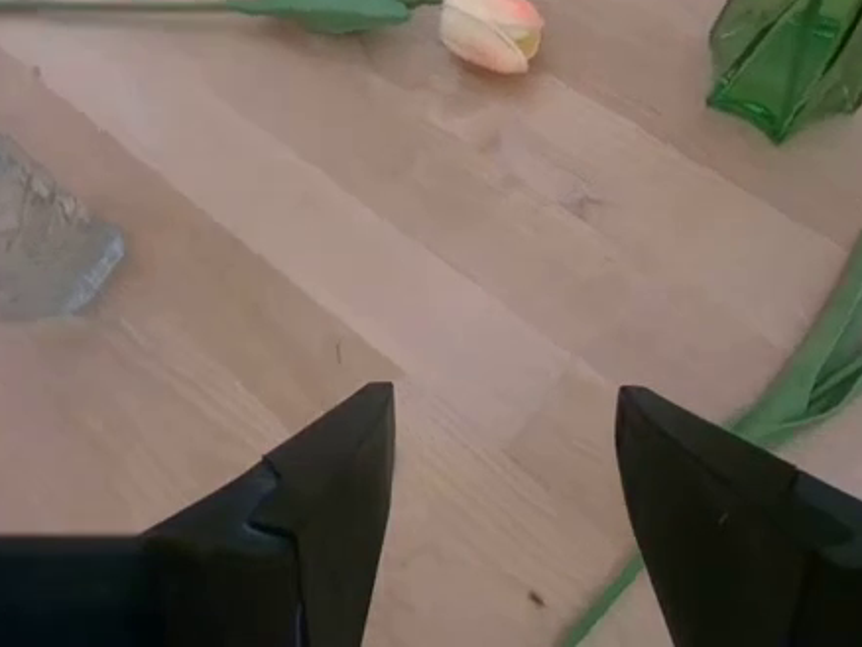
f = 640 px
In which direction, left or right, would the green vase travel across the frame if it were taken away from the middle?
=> Right
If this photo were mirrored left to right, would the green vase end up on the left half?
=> Yes
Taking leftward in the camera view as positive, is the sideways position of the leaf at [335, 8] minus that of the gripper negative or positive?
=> Positive
